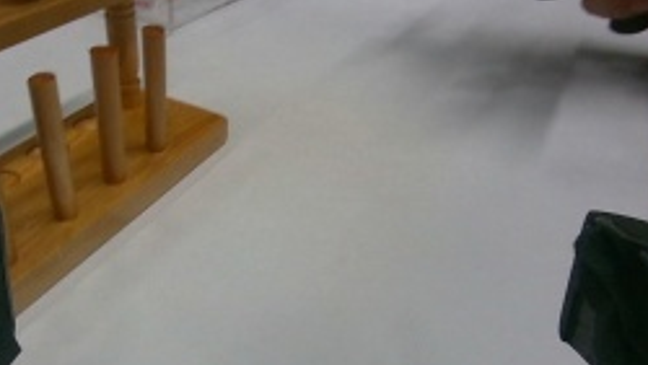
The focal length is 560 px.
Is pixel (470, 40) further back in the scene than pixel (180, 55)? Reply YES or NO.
YES

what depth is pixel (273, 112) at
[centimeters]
32.7 cm

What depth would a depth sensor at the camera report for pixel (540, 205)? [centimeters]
28.0 cm

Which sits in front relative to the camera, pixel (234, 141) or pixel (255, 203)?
pixel (255, 203)

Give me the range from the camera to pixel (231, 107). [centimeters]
32.5 cm

